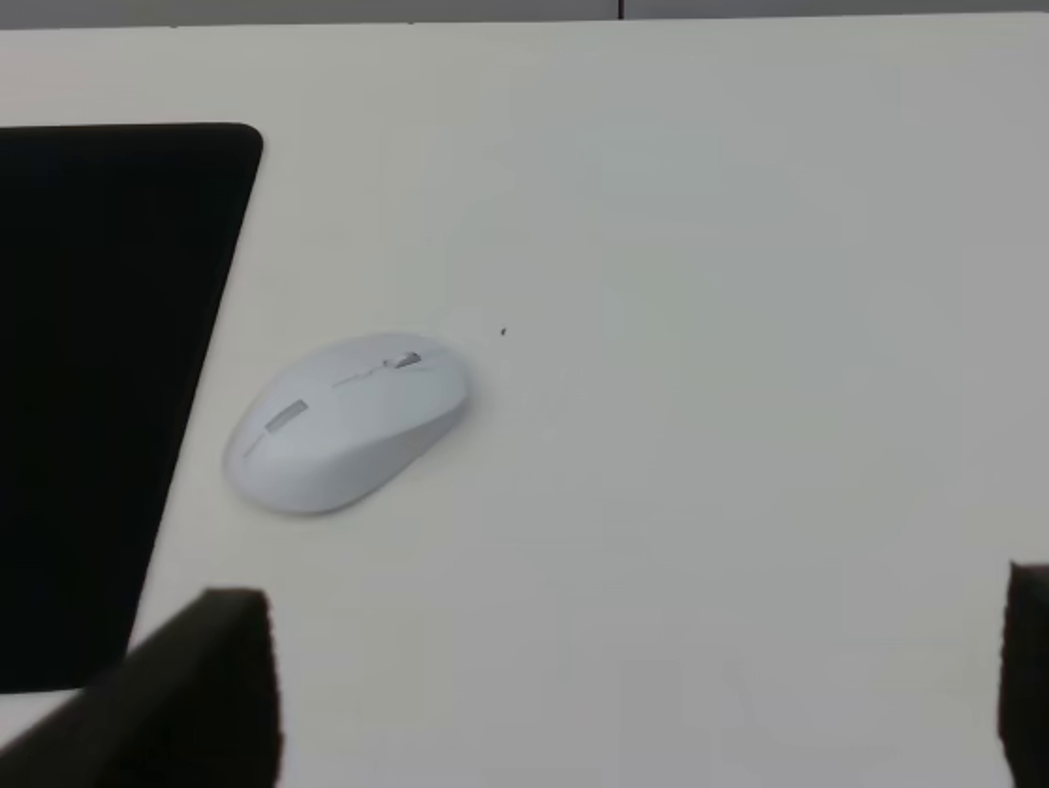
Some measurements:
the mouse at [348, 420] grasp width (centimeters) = 6.4
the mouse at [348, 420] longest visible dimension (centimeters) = 9.8
